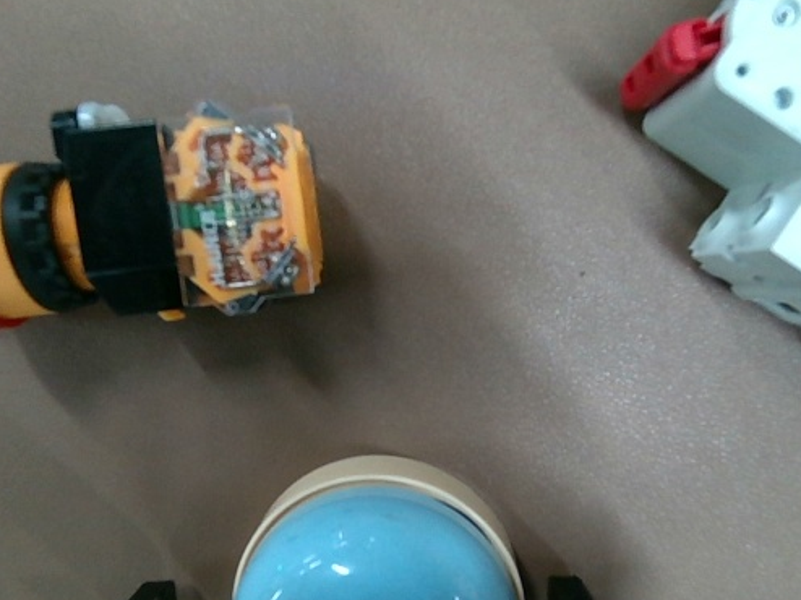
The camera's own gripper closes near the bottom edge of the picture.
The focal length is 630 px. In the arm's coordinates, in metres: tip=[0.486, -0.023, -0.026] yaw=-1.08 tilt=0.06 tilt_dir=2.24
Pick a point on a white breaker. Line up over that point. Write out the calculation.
White breaker: at (798, 119)
Where the gripper would land: (362, 589)
Gap right in the image ≈ 0.076 m
Gap up in the image ≈ 0.104 m
Image right, in the arm's axes = (cos(yaw), sin(yaw)) = (cos(-1.08), sin(-1.08)) = (0.471, -0.882)
Image up, in the arm's axes = (-sin(yaw), cos(yaw)) = (0.882, 0.471)
Move = gap right * image right + gap up * image up = 0.076 * (0.471, -0.882) + 0.104 * (0.882, 0.471) = (0.128, -0.018) m
New position = tip + move = (0.486, -0.023) + (0.128, -0.018) = (0.614, -0.041) m
Distance to move = sqrt(0.128^2 + (-0.018)^2) = 0.129 m
Lined up to begin with (within 0.02 m)? 0.129 >= 0.02, so no
